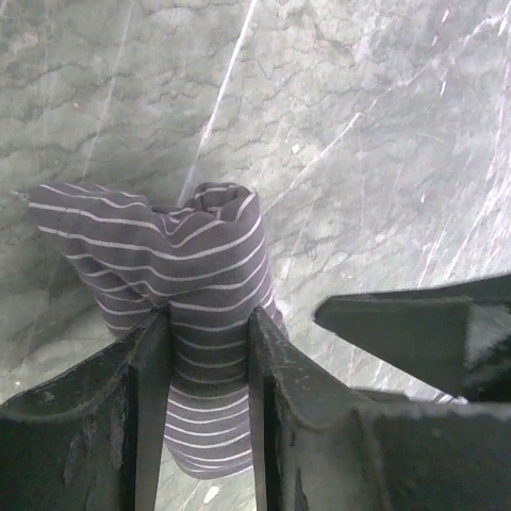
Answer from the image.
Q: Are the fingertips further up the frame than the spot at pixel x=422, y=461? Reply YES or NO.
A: YES.
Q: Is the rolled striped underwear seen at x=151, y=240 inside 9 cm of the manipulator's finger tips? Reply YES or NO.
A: YES.
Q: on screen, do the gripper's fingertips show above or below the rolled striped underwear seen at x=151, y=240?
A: Below.
